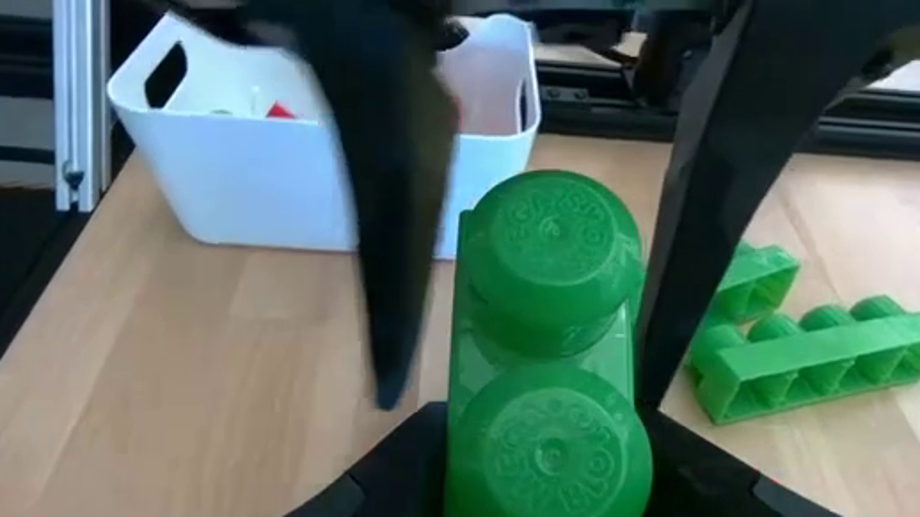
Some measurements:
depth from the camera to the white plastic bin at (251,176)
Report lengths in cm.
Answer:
26.5
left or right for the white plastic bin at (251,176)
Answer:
left
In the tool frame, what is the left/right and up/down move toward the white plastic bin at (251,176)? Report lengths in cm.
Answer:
11.6 left, 2.5 up
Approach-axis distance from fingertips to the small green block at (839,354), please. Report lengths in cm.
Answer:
13.7
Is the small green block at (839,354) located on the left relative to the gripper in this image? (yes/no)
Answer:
No.
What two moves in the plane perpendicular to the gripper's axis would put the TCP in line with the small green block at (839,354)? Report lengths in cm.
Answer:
15.1 right, 4.7 down
